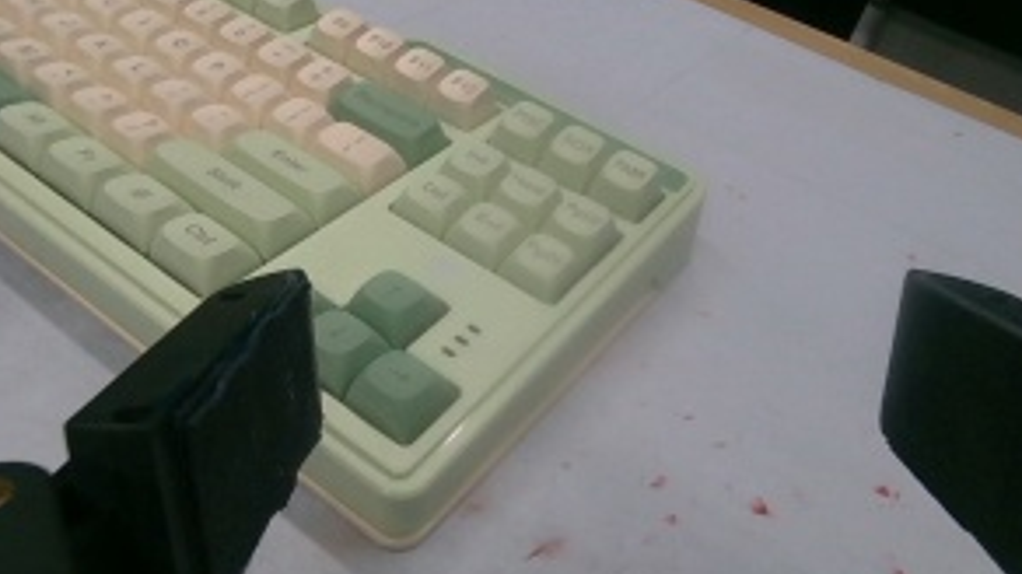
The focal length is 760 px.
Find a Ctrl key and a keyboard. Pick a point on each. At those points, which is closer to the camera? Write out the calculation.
Ctrl key: at (201, 250), depth ≈ 18.7 cm
Keyboard: at (190, 127), depth ≈ 22.6 cm
Comparison: 18.7 < 22.6
Answer: Ctrl key
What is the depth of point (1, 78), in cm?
22.6
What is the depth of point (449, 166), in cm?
22.7
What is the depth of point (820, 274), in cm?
28.1
